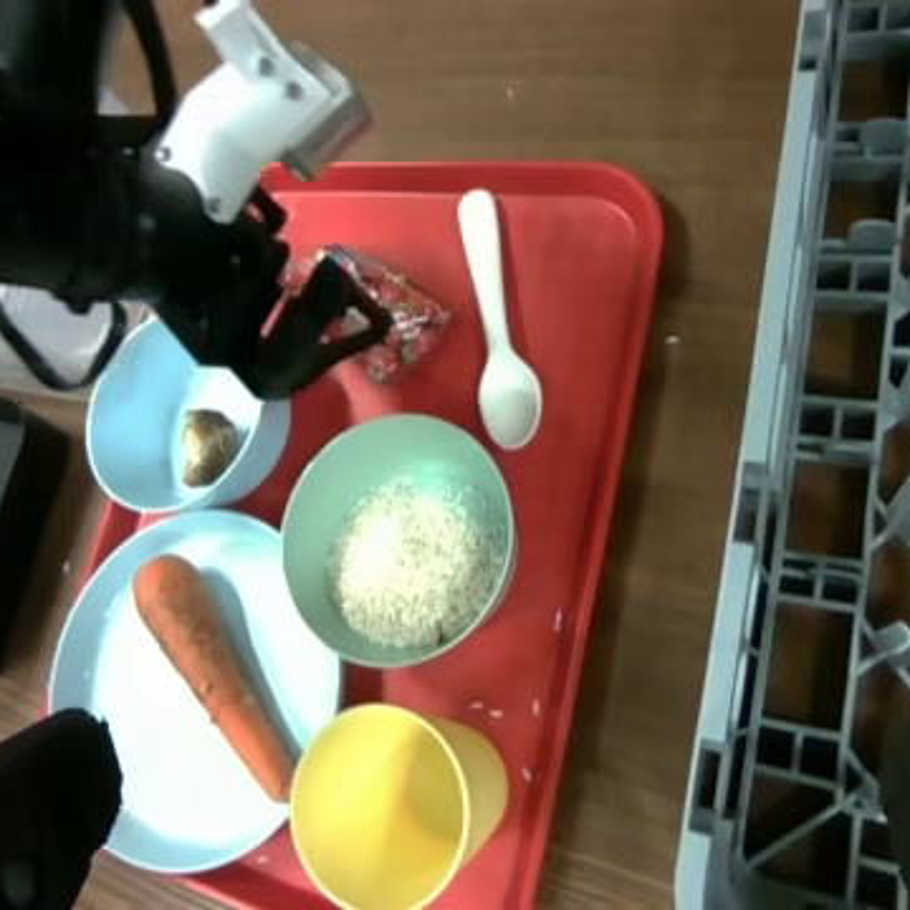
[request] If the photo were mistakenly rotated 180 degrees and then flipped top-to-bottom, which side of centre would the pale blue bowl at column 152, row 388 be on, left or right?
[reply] Right.
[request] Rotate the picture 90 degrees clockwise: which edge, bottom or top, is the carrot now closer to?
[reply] Top.
